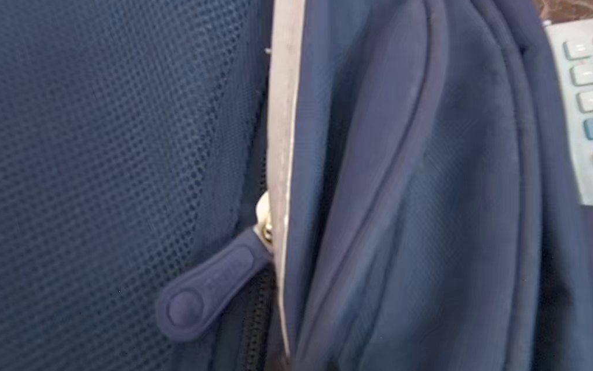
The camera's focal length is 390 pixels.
Estimate how far from the lens the point at (370, 191) is. [cm] Tell me briefly.
Answer: Somewhere near 9.0 cm.
How far off is the point at (281, 225) from the point at (219, 301) in cm? Answer in a sentence.
Answer: They're about 2.6 cm apart.
What depth would a depth sensor at the camera report for the point at (219, 301) in cm? Answer in a sentence.
Answer: I'd estimate 10.2 cm.
For this image, is the point at (272, 128) less than 20 cm away from the camera?
Answer: Yes.
How far does the point at (223, 73) lie from the point of view of this shot in cm? Tell me briefly.
Answer: Roughly 10.0 cm from the viewpoint.
Along the viewing direction, how far away is the point at (340, 6) in cm? Tell me briefly.
Answer: 9.6 cm.
Camera-to-point at (281, 225) range in cm? Tell me briefly.
Answer: 9.5 cm or so.
